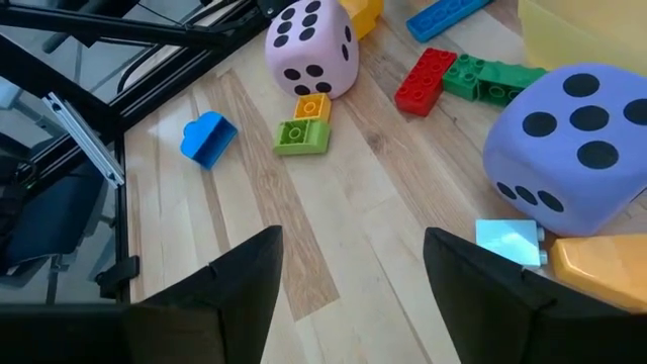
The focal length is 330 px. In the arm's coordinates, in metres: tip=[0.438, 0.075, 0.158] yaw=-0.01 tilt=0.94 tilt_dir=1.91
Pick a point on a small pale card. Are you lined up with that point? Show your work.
Small pale card: at (509, 241)
Going straight down, the gripper lands at: (434, 309)
Offset right in the image ~ 0.059 m
Offset up in the image ~ 0.040 m
Image right, in the arm's axes = (cos(yaw), sin(yaw)) = (cos(-0.01), sin(-0.01)) = (1.000, -0.010)
Image up, in the arm's axes = (-sin(yaw), cos(yaw)) = (0.010, 1.000)
Move = offset right * image right + offset up * image up = 0.059 * (1.000, -0.010) + 0.040 * (0.010, 1.000) = (0.059, 0.039) m
Target = tip + move = (0.438, 0.075) + (0.059, 0.039) = (0.497, 0.114) m
Length of the move = sqrt(0.059**2 + 0.039**2) = 0.071 m
Lined up (within 0.02 m)? 0.071 >= 0.02, so no
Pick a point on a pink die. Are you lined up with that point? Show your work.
Pink die: at (311, 45)
Going straight down, the gripper lands at: (434, 309)
Offset right in the image ~ -0.065 m
Offset up in the image ~ 0.224 m
Image right, in the arm's axes = (cos(yaw), sin(yaw)) = (cos(-0.01), sin(-0.01)) = (1.000, -0.010)
Image up, in the arm's axes = (-sin(yaw), cos(yaw)) = (0.010, 1.000)
Move = offset right * image right + offset up * image up = -0.065 * (1.000, -0.010) + 0.224 * (0.010, 1.000) = (-0.063, 0.225) m
Target = tip + move = (0.438, 0.075) + (-0.063, 0.225) = (0.375, 0.300) m
Length of the move = sqrt((-0.063)**2 + 0.225**2) = 0.234 m
Lined up (within 0.02 m)? 0.234 >= 0.02, so no
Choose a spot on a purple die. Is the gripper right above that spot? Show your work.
Purple die: at (571, 152)
Going straight down, the gripper lands at: (434, 309)
Offset right in the image ~ 0.093 m
Offset up in the image ~ 0.065 m
Image right, in the arm's axes = (cos(yaw), sin(yaw)) = (cos(-0.01), sin(-0.01)) = (1.000, -0.010)
Image up, in the arm's axes = (-sin(yaw), cos(yaw)) = (0.010, 1.000)
Move = offset right * image right + offset up * image up = 0.093 * (1.000, -0.010) + 0.065 * (0.010, 1.000) = (0.094, 0.064) m
Target = tip + move = (0.438, 0.075) + (0.094, 0.064) = (0.532, 0.139) m
Length of the move = sqrt(0.094**2 + 0.064**2) = 0.114 m
Lined up (within 0.02 m)? 0.114 >= 0.02, so no
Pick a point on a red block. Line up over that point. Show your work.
Red block: at (425, 79)
Going straight down, the gripper lands at: (434, 309)
Offset right in the image ~ 0.025 m, ignoring height (the point only appears left of the landing spot because of the viewpoint)
Offset up in the image ~ 0.199 m
Image right, in the arm's axes = (cos(yaw), sin(yaw)) = (cos(-0.01), sin(-0.01)) = (1.000, -0.010)
Image up, in the arm's axes = (-sin(yaw), cos(yaw)) = (0.010, 1.000)
Move = offset right * image right + offset up * image up = 0.025 * (1.000, -0.010) + 0.199 * (0.010, 1.000) = (0.027, 0.199) m
Target = tip + move = (0.438, 0.075) + (0.027, 0.199) = (0.465, 0.274) m
Length of the move = sqrt(0.027**2 + 0.199**2) = 0.201 m
Already lined up (within 0.02 m)? 0.201 >= 0.02, so no
